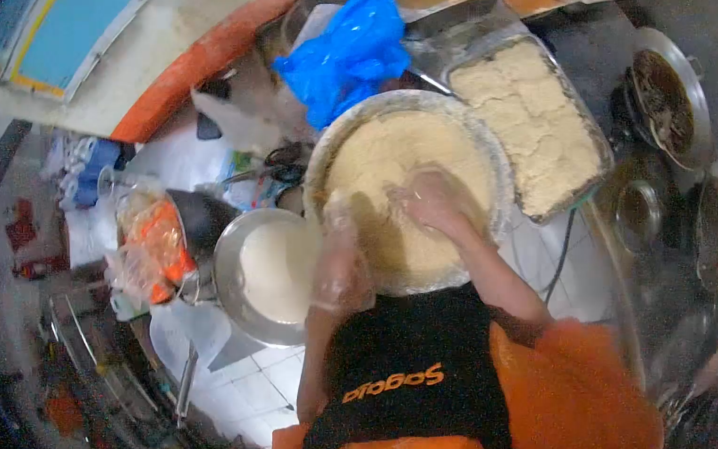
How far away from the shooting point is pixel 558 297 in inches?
53.03

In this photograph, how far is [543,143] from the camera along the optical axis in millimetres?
469

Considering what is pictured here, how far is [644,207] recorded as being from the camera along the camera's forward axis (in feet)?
2.01

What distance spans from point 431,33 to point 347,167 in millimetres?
383

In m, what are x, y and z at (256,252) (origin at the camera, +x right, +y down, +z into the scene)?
(-0.218, 0.061, 0.587)

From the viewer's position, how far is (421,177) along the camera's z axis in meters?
0.45

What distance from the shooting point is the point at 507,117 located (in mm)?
470

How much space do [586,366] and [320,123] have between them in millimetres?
532

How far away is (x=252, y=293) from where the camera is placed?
1.954ft

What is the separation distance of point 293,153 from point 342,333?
369mm

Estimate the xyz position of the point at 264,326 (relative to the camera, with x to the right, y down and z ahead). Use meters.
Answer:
(-0.205, 0.215, 0.569)

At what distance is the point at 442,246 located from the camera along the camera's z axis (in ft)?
1.62

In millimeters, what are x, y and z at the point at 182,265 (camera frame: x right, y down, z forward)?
(-341, 82, 479)

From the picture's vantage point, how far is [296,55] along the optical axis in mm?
443

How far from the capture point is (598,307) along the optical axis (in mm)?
1240

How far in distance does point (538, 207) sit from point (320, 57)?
0.49 meters
